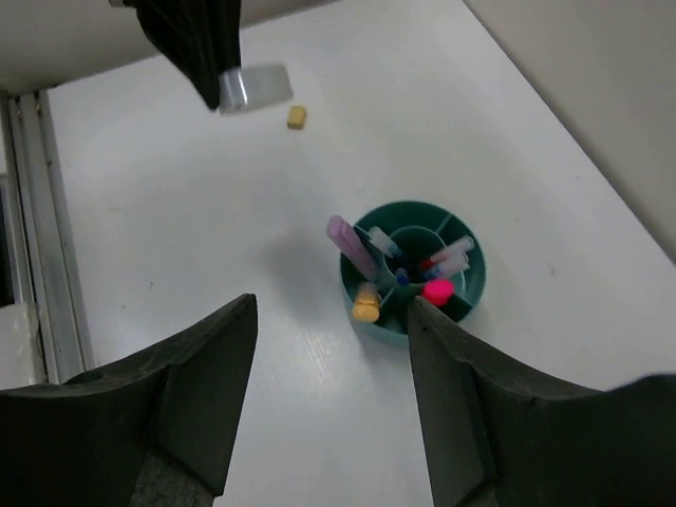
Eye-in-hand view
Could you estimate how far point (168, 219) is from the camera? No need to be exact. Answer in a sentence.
I'd say 55 cm.
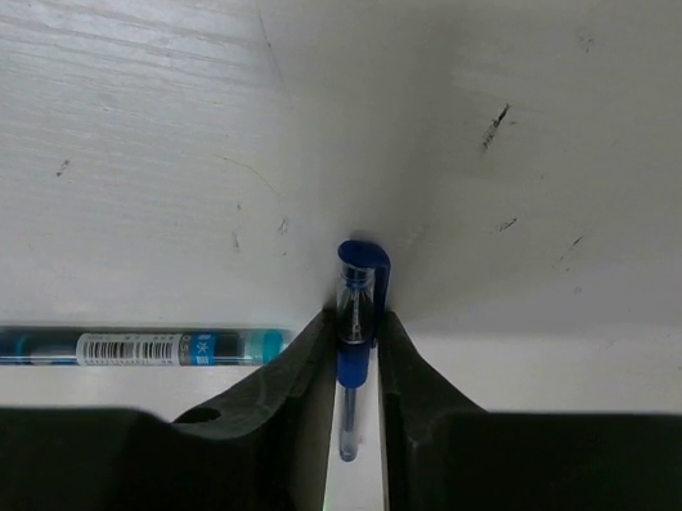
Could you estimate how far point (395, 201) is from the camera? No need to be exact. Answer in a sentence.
I'd say 11 cm.
